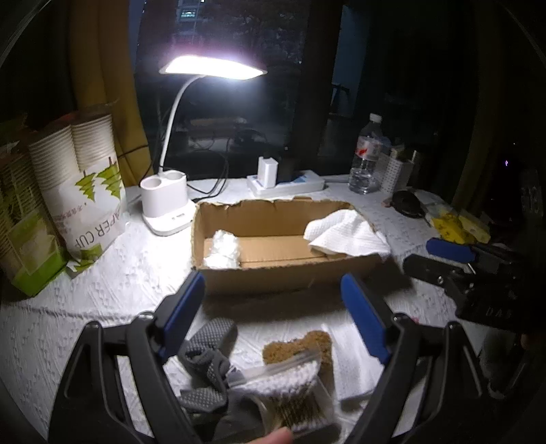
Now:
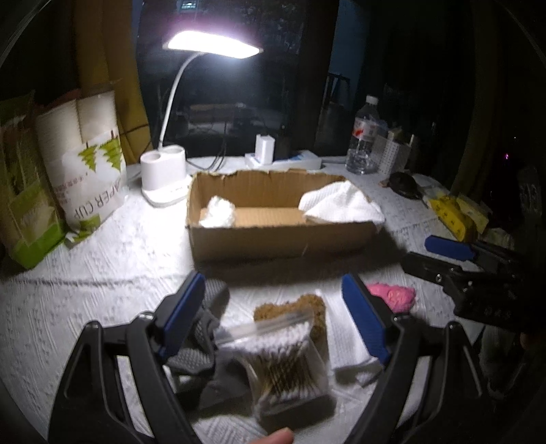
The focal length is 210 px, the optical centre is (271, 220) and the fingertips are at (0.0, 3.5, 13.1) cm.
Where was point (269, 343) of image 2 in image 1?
[280, 384]
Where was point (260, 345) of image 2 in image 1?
[271, 387]
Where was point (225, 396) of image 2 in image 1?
[238, 429]
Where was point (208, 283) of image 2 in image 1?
[216, 322]
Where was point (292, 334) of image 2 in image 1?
[301, 374]
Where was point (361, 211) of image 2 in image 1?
[367, 242]
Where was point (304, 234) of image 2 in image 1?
[310, 270]
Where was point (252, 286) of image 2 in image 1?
[259, 322]
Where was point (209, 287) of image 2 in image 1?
[217, 326]
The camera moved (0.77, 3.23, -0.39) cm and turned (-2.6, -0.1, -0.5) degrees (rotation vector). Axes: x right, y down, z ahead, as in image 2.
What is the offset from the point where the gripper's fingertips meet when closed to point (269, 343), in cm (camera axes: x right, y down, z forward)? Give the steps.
Match in image 1: (280, 384)
Lens distortion: too large to triangulate
Depth: about 14.1 cm
Right of the camera: about -0.2 cm
Down from the camera: about 9.4 cm
From the fingertips = (right, down, depth) - fingertips = (-0.2, 9.4, 14.1) - (0.0, 3.5, 13.1) = (-0.2, 5.9, 1.0) cm
Between the fingers? no
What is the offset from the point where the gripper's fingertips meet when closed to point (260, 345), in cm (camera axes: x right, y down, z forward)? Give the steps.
Match in image 1: (271, 387)
Lens distortion: too large to triangulate
Depth: about 13.8 cm
Right of the camera: about -0.9 cm
Down from the camera: about 9.5 cm
From the fingertips = (right, down, depth) - fingertips = (-0.9, 9.5, 13.8) - (0.0, 3.5, 13.1) = (-0.9, 6.0, 0.7) cm
Between the fingers? no
